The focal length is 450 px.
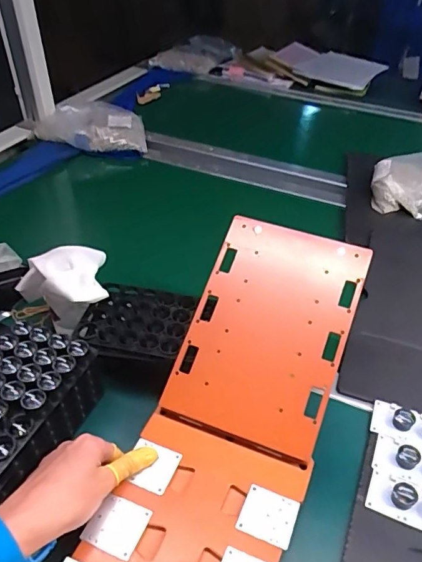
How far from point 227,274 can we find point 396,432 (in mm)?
254

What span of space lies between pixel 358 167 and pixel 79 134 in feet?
1.884

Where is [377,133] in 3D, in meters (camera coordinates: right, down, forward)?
(0.470, -0.415, 1.301)

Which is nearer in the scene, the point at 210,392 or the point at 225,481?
the point at 225,481

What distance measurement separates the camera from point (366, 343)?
58.0 cm

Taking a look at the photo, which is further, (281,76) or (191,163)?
(281,76)

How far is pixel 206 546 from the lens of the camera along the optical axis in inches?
14.67

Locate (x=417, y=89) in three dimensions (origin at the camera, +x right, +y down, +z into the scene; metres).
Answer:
(0.581, -0.536, 1.302)

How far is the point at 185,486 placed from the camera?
41.1 centimetres

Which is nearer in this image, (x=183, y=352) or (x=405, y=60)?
(x=183, y=352)

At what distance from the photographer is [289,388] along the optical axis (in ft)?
1.464

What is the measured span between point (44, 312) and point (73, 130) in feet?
1.638

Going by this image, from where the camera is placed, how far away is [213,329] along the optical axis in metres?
0.482

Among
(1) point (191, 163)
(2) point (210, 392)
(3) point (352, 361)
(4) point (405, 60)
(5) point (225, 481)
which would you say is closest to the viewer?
(5) point (225, 481)

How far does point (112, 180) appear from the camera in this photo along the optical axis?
39.18 inches

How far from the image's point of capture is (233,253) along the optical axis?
1.697 feet

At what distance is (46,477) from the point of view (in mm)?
361

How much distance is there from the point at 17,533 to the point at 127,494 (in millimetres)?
101

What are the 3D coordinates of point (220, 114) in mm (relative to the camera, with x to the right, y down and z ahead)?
(27, -476, 1344)

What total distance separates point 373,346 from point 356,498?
210 mm

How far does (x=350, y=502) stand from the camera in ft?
1.395

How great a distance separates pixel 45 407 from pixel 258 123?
1.139 m

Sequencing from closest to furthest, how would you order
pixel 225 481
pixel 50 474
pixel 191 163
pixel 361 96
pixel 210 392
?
pixel 50 474, pixel 225 481, pixel 210 392, pixel 191 163, pixel 361 96
